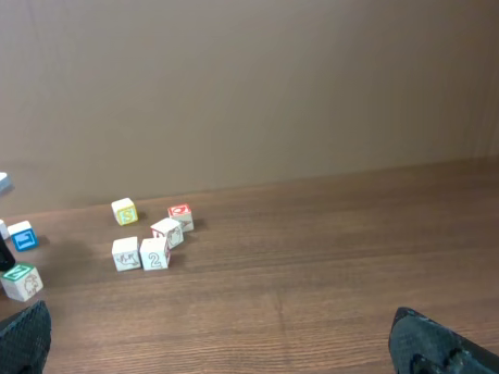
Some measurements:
> To keep a napkin apart from the pale cube located at (154, 250), which side of the photo, right or left, should it be placed on?
right
> If you listed the objects in the order a Hebrew reader scans a line, which comes last, the pale cube located at (154, 250) or the neighbour cube located at (22, 283)?
the neighbour cube
